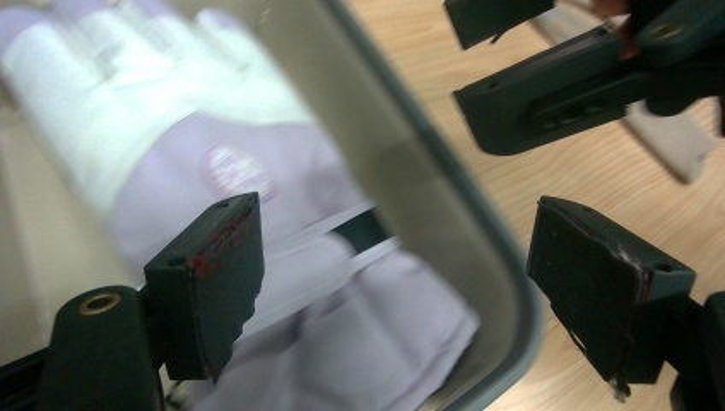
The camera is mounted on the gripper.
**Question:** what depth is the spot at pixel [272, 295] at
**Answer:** 13.3 centimetres

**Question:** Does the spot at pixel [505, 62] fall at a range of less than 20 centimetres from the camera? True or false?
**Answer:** False

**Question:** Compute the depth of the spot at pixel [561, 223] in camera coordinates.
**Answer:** 8.5 centimetres

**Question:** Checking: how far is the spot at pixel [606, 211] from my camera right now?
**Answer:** 30.3 centimetres

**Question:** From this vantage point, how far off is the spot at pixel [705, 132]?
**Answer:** 39.6 centimetres

